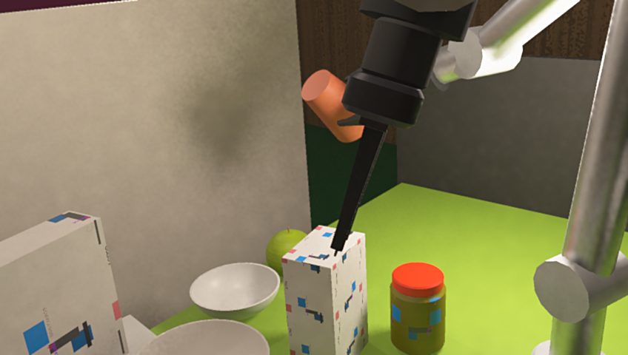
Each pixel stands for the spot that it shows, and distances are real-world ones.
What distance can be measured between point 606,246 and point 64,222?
60.8 cm

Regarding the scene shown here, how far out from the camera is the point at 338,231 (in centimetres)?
43.4

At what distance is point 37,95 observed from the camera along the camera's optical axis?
944mm

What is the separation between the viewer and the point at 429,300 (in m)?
0.700

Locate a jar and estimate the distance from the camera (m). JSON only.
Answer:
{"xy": [418, 308], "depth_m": 0.702}

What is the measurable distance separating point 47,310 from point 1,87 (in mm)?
426

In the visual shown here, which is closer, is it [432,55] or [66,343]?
[432,55]

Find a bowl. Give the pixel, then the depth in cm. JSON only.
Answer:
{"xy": [235, 291], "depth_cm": 89.8}

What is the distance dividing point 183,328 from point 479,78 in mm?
718

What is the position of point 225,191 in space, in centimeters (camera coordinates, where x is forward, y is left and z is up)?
(130.7, 20.3, -3.3)

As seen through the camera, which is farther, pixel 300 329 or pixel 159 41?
pixel 159 41

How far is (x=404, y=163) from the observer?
1.281 meters

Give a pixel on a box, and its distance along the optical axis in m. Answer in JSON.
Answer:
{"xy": [326, 295], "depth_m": 0.652}

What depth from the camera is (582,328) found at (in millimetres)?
611

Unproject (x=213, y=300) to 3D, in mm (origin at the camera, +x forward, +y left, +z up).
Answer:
(874, 154, -189)

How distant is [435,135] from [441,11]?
2.758 ft

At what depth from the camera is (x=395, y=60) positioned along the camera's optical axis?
40.4 cm

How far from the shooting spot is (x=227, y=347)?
0.754m

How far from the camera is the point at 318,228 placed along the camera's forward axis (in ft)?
2.397

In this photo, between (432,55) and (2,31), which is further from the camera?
(2,31)

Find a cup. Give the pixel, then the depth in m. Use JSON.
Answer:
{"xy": [329, 104], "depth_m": 0.927}
